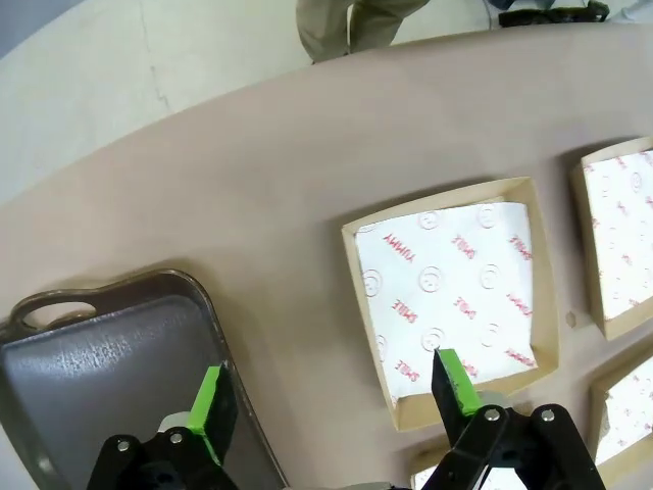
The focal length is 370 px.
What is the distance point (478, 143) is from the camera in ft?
0.790

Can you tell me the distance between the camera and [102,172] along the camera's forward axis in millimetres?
242

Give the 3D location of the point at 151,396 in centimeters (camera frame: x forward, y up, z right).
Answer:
(25.2, -11.5, -13.6)

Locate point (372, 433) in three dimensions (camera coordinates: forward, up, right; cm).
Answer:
(25.8, -14.0, 3.6)

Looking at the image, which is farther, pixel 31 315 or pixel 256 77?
pixel 256 77

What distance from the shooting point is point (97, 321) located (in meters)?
0.247

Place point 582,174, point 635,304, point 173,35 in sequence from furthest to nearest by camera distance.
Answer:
point 173,35, point 635,304, point 582,174

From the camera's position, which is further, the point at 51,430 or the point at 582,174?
the point at 51,430

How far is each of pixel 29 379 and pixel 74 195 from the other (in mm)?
184

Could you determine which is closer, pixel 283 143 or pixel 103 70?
pixel 283 143

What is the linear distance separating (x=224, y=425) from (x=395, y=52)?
25.0 cm

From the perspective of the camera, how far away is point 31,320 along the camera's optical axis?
0.794 ft

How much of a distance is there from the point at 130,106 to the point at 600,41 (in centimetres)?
123.0

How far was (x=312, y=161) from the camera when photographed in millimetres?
242

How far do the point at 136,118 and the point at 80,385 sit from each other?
103.2 cm

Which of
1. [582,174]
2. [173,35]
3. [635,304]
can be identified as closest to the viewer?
[582,174]

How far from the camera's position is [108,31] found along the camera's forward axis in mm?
1004

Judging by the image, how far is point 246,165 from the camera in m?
0.242

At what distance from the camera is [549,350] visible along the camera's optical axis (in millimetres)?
237

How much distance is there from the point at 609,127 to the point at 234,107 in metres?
0.309

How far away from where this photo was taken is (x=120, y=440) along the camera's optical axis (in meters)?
0.082

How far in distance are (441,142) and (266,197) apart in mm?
126

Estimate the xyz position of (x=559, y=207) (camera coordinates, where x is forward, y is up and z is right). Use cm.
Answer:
(24.4, 3.3, 18.1)
